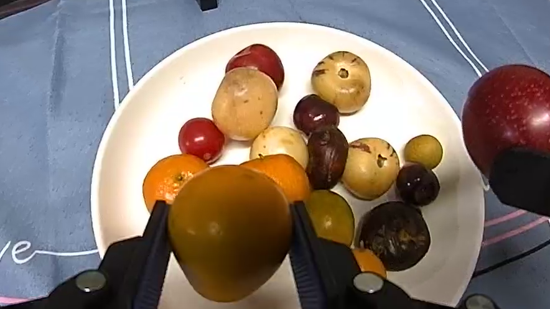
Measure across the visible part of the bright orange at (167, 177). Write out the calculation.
Actual span ≈ 3.9 cm
Edge pixels: (144, 201), (191, 155)
Apparent span = √((191 − 144)² + (201 − 155)²) = 66 px
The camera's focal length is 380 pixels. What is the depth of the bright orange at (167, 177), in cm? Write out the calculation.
Distance from the camera = focal length × actual span / apparent span = 380 × 3.9 / 66 = 22.5 cm
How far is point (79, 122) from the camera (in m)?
0.29
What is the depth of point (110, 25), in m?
0.35
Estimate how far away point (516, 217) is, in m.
0.22
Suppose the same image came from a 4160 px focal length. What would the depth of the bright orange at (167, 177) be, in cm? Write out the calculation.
Distance from the camera = focal length × actual span / apparent span = 4160 × 3.9 / 66 = 245.8 cm
